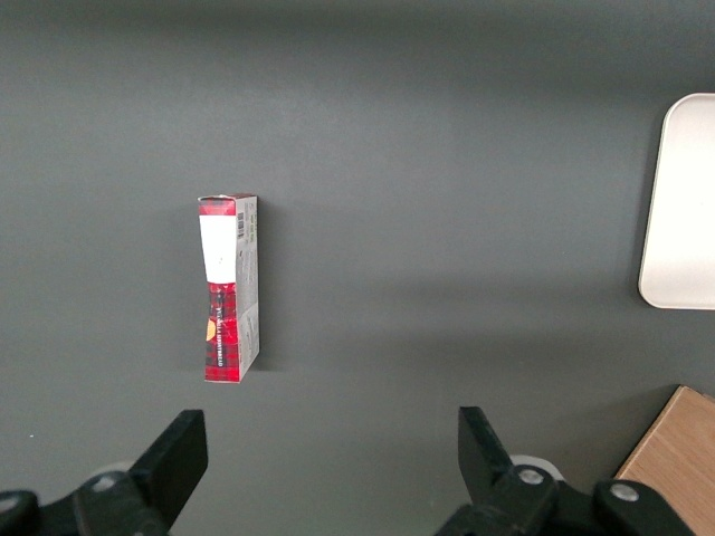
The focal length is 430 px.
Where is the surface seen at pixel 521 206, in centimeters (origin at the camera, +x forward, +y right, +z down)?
(52.3, 19.4, -8.2)

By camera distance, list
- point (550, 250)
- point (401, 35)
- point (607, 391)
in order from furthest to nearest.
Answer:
point (607, 391) → point (550, 250) → point (401, 35)

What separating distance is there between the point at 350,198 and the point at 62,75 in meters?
0.354

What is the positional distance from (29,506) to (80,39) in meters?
0.555

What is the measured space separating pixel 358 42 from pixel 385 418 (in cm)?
46.2

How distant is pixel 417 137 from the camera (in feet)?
1.662

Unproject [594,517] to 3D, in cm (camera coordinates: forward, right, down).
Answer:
(9.3, 5.1, 5.3)

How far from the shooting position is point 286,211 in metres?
0.522

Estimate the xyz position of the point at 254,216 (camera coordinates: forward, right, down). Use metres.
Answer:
(0.502, -0.123, -0.067)

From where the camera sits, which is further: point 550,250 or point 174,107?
point 550,250

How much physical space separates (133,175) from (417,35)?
36.7cm

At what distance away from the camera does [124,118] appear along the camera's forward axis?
0.499 m

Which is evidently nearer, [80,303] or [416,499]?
[80,303]

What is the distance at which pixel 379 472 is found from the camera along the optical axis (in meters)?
0.592

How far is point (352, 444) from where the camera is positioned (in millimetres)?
583

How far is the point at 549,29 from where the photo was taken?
484 mm

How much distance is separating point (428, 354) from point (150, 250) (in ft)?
1.217

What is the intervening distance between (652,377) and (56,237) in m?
0.779

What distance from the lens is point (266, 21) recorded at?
0.482m

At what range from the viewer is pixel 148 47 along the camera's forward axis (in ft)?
1.592

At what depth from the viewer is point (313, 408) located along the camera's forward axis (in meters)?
0.571

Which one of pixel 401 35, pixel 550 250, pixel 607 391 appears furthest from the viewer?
pixel 607 391

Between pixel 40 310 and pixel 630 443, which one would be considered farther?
pixel 630 443
